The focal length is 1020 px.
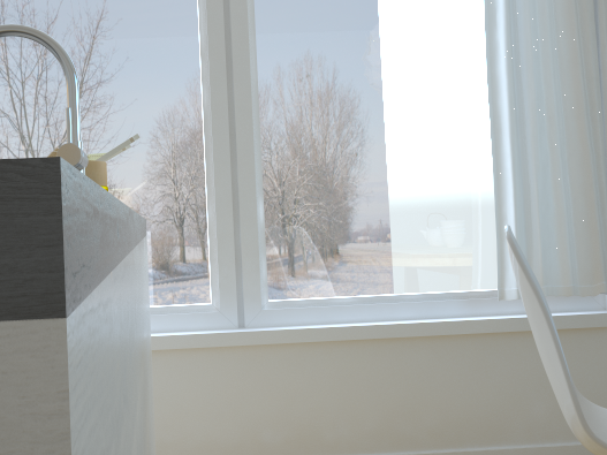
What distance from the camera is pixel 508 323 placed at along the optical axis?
149 inches

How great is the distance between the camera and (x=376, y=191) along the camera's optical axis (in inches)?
152

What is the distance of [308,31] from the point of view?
3.82m

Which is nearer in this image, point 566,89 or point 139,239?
point 139,239

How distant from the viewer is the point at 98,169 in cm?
229

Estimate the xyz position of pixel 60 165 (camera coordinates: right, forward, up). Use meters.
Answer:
(-0.06, 0.25, 0.02)

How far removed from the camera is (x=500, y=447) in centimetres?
382

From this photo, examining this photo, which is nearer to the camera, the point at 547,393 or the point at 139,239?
the point at 139,239

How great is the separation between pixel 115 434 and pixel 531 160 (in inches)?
134

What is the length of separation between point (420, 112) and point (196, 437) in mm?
1457

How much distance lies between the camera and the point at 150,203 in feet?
12.2

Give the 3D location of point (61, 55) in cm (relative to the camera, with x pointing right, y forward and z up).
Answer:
(-27, 111, 19)

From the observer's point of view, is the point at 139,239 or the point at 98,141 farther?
the point at 98,141

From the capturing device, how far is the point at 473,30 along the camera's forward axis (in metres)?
3.91

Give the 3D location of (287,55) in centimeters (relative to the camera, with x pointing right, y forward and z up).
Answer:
(-6, 380, 64)

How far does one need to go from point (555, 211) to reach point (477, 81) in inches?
22.6

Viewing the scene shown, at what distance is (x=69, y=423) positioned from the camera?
0.25m

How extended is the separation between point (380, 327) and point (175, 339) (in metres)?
0.73

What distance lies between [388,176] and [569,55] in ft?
2.56

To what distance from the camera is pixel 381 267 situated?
386 centimetres

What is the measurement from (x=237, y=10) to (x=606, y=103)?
138 centimetres
